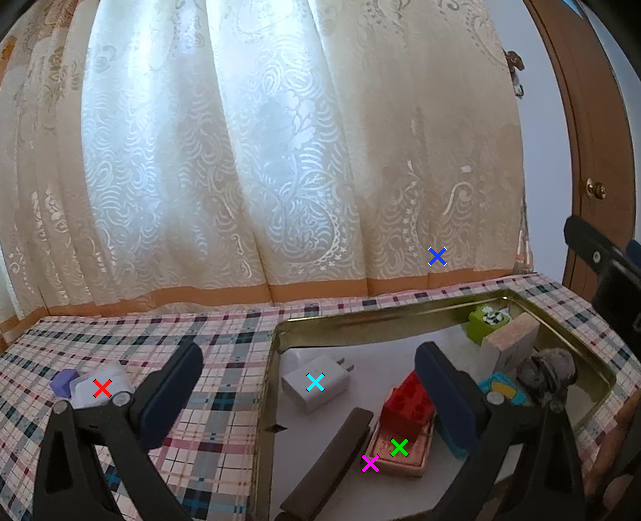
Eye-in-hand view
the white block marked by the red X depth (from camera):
17.1 cm
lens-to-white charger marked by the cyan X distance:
19.0 cm
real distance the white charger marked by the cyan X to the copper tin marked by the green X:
8.7 cm
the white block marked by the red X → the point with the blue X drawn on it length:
48.7 cm
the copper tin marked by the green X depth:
12.8 cm
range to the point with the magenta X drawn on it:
12.2 cm
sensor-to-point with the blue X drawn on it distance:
37.7 cm
